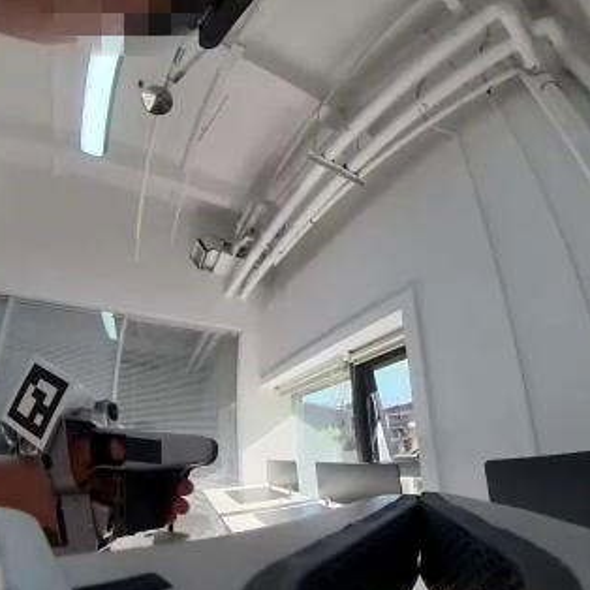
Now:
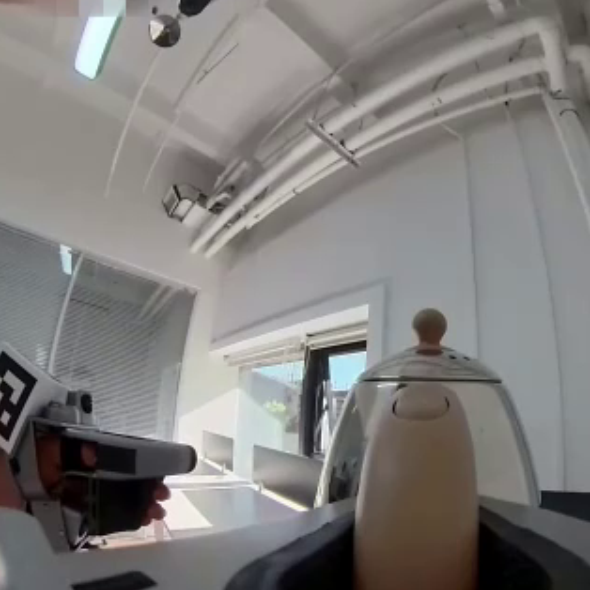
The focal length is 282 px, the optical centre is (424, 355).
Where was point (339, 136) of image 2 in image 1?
[340, 160]
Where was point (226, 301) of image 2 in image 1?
[267, 337]
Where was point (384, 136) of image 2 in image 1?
[382, 150]
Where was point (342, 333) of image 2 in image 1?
[381, 343]
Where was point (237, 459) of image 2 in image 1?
[302, 480]
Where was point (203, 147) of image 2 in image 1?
[218, 199]
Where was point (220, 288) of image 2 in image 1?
[260, 326]
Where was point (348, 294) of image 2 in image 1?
[380, 304]
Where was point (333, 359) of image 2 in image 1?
[377, 372]
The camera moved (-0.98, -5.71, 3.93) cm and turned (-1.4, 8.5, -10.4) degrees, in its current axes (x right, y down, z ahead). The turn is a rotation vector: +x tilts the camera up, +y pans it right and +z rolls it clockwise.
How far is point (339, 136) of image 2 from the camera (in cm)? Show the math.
Match in image 1: (340, 160)
Lens distortion: too large to triangulate
Estimated depth ~ 153.9 cm
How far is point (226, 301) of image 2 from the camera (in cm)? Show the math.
Match in image 1: (267, 337)
Lens distortion: too large to triangulate
Estimated depth ~ 251.0 cm
